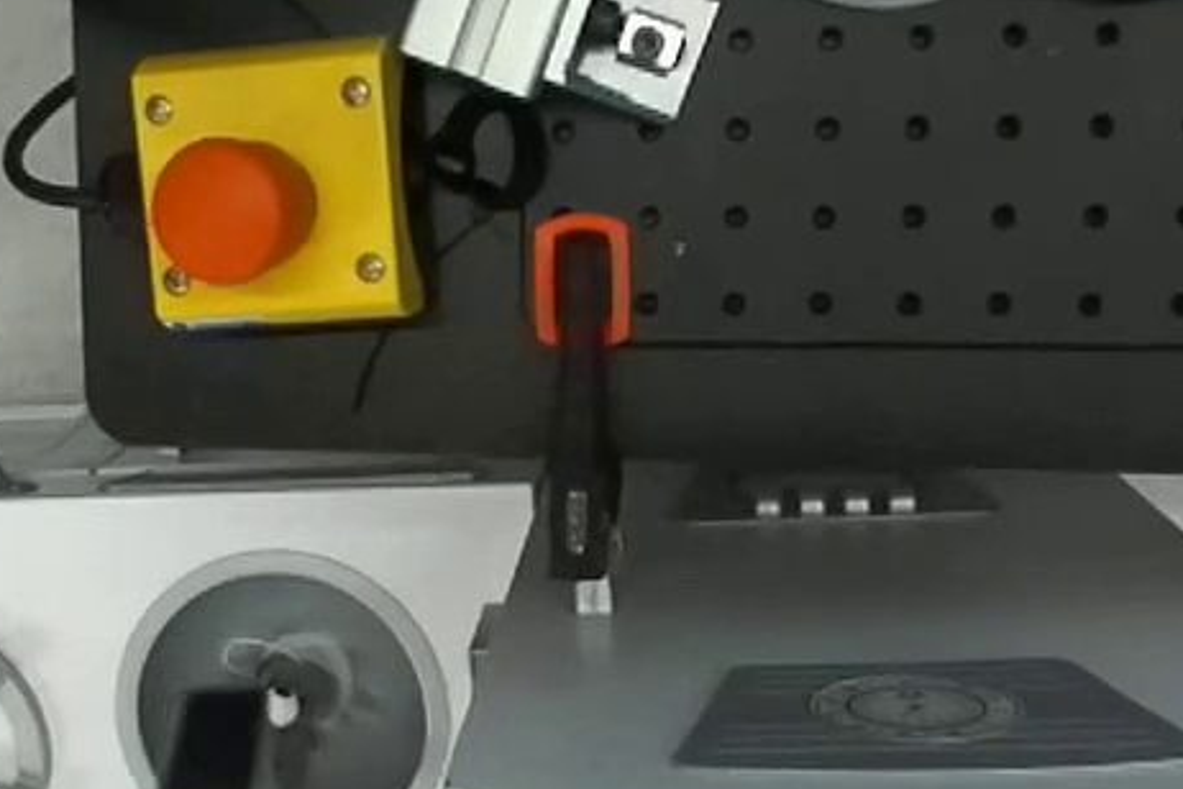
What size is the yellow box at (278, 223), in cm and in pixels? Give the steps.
Physical size ≈ 7.7 cm
Endpoints: (262, 46), (288, 327)
Apparent size = √((288 - 262)² + (327 - 46)²) = 282 px
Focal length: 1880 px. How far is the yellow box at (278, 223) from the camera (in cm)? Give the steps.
Distance from the camera = focal length × physical size / apparent size = 1880 × 7.7 / 282 = 51.3 cm
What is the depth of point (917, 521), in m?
0.748
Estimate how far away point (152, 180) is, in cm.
52.9
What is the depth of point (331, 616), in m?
0.918
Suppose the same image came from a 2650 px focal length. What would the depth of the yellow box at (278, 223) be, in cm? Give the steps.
Distance from the camera = focal length × physical size / apparent size = 2650 × 7.7 / 282 = 72.4 cm
